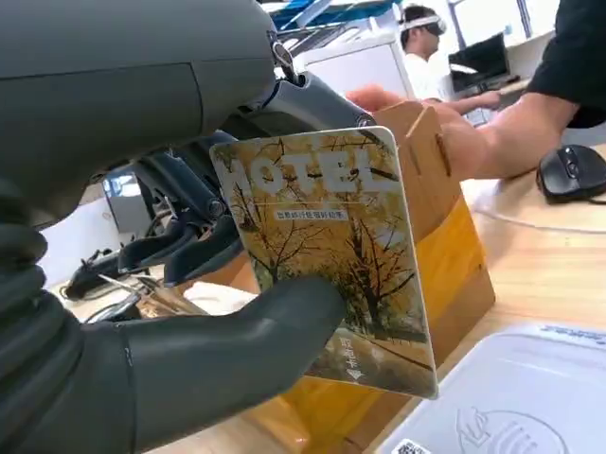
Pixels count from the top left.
Depth of the surface at [597, 111] from the viewer (inches)? No need to be exact. Just the number.

19

Depth of the surface at [459, 266] from the viewer (inches)? No need to be exact. Just the number.

9

Depth of the surface at [469, 338] from the viewer (inches)? No need to be exact. Just the number.

9

Depth of the surface at [468, 232] from the viewer (inches)? No need to be exact. Just the number.

9

Depth of the surface at [450, 320] from the viewer (inches)? No need to be exact. Just the number.

9

Depth of the surface at [569, 30] from the viewer (inches)? No need to be exact. Just the number.

19

